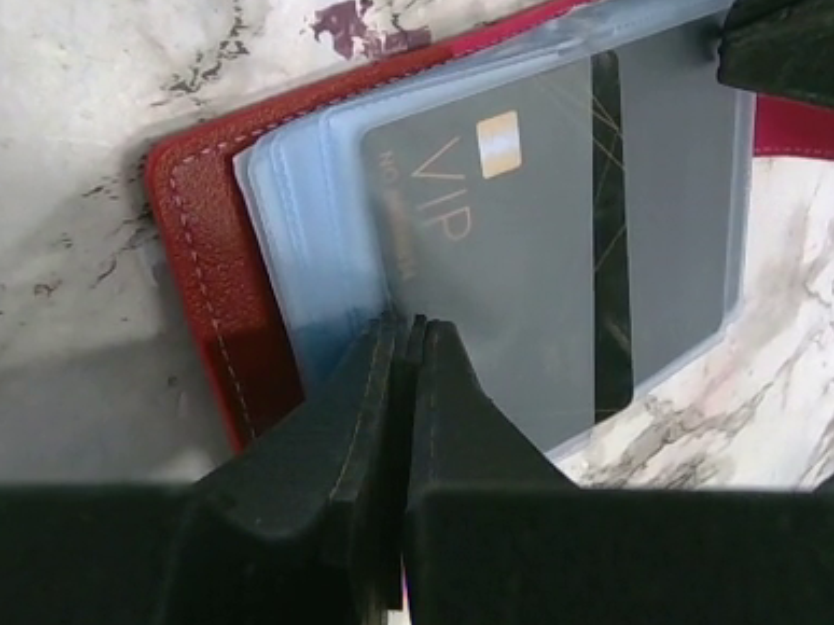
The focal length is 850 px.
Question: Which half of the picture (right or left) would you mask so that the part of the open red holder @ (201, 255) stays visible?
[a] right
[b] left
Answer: a

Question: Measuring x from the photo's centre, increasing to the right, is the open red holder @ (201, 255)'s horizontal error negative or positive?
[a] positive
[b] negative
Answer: b

